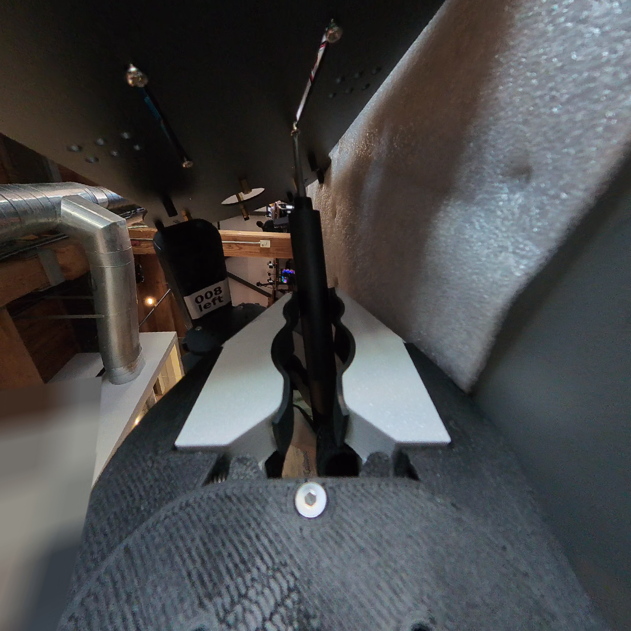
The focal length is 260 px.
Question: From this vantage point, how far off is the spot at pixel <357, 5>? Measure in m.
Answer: 0.070 m

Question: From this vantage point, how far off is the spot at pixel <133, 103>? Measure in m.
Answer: 0.077 m

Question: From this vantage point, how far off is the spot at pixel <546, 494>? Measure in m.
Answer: 0.056 m

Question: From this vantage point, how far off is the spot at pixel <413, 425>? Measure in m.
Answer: 0.068 m

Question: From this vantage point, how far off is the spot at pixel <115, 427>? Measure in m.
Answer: 2.467 m

